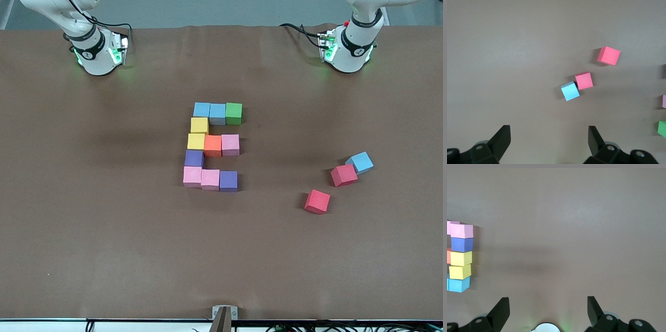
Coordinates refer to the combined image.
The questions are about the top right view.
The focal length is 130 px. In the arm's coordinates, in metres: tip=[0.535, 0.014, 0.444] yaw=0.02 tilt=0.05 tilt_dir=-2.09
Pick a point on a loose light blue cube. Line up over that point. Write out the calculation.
Loose light blue cube: at (570, 92)
Going straight down, the gripper lands at: (557, 84)
Error right in the picture: about 0.054 m
Error up in the picture: about -0.025 m
Picture right, in the arm's axes = (cos(yaw), sin(yaw)) = (cos(0.02), sin(0.02)) = (1.000, 0.020)
Picture up, in the arm's axes = (-sin(yaw), cos(yaw)) = (-0.020, 1.000)
Move = error right * picture right + error up * picture up = 0.054 * (1.000, 0.020) + (-0.025) * (-0.020, 1.000) = (0.054, -0.024) m
Goal = tip + move = (0.535, 0.014) + (0.054, -0.024) = (0.589, -0.010) m
Distance to move = sqrt(0.054^2 + (-0.024)^2) = 0.059 m
Already lined up (within 0.02 m)? 0.059 >= 0.02, so no
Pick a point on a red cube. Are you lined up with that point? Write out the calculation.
Red cube: at (584, 80)
Going straight down, the gripper lands at: (557, 84)
Error right in the picture: about 0.110 m
Error up in the picture: about 0.022 m
Picture right, in the arm's axes = (cos(yaw), sin(yaw)) = (cos(0.02), sin(0.02)) = (1.000, 0.020)
Picture up, in the arm's axes = (-sin(yaw), cos(yaw)) = (-0.020, 1.000)
Move = error right * picture right + error up * picture up = 0.110 * (1.000, 0.020) + 0.022 * (-0.020, 1.000) = (0.110, 0.024) m
Goal = tip + move = (0.535, 0.014) + (0.110, 0.024) = (0.645, 0.038) m
Distance to move = sqrt(0.110^2 + 0.024^2) = 0.113 m
Lined up (within 0.02 m)? 0.113 >= 0.02, so no
